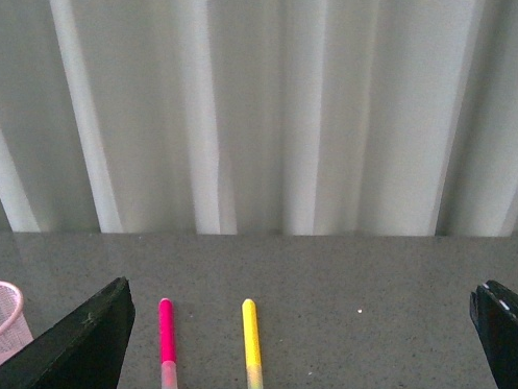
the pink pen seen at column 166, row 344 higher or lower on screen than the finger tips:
lower
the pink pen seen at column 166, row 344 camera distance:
44.4 cm
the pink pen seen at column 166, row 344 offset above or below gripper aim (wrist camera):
down: 28.8 cm
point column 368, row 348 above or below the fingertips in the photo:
below
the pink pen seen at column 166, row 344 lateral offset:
left: 11.1 cm
